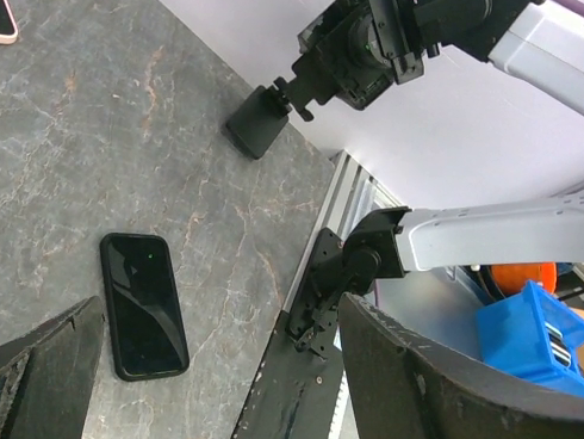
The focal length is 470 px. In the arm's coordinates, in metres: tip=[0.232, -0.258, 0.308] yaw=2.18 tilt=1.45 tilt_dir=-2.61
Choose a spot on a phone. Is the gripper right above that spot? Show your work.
Phone: pixel (150, 350)
Going straight down, the gripper lands at: (27, 438)
Offset right in the picture ~ 0.096 m
Offset up in the picture ~ 0.087 m
Picture right, in the arm's axes = (cos(yaw), sin(yaw)) = (cos(2.18), sin(2.18)) = (-0.572, 0.820)
Picture up, in the arm's axes = (-sin(yaw), cos(yaw)) = (-0.820, -0.572)
Move = offset right * picture right + offset up * picture up = 0.096 * (-0.572, 0.820) + 0.087 * (-0.820, -0.572) = (-0.126, 0.029) m
Goal = tip + move = (0.232, -0.258) + (-0.126, 0.029) = (0.106, -0.229) m
Length of the move = sqrt((-0.126)**2 + 0.029**2) = 0.129 m
Lined up (within 0.02 m)? 0.129 >= 0.02, so no
